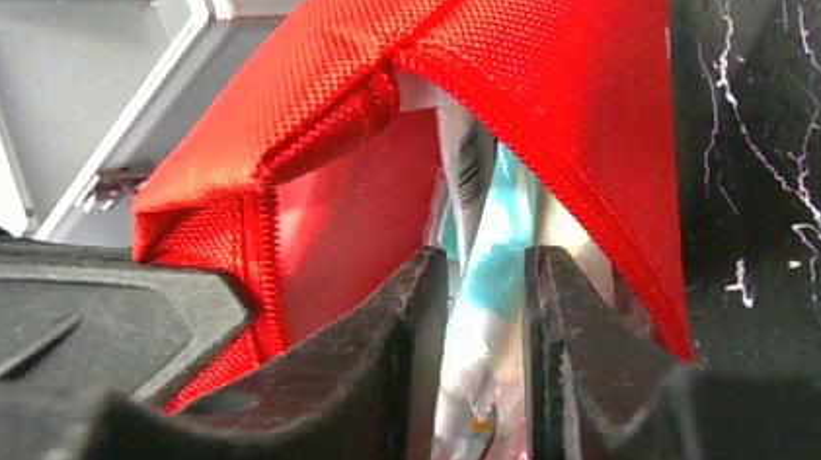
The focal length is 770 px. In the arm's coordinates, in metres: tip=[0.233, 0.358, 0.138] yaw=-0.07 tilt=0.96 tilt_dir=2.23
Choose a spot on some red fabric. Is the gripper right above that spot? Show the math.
Red fabric: pixel (527, 2)
Spot straight below the gripper: (761, 167)
Gap right in the image ≈ 0.011 m (as if seen from straight overhead; perspective puts the point's pixel left of the landing spot)
Gap up in the image ≈ 0.049 m
Image right, in the arm's axes = (cos(yaw), sin(yaw)) = (cos(-0.07), sin(-0.07)) = (0.998, -0.070)
Image up, in the arm's axes = (-sin(yaw), cos(yaw)) = (0.070, 0.998)
Move = gap right * image right + gap up * image up = 0.011 * (0.998, -0.070) + 0.049 * (0.070, 0.998) = (0.014, 0.048) m
Target = tip + move = (0.233, 0.358) + (0.014, 0.048) = (0.247, 0.406) m
Distance to move = sqrt(0.014^2 + 0.048^2) = 0.050 m
Lined up (within 0.02 m)? 0.050 >= 0.02, so no
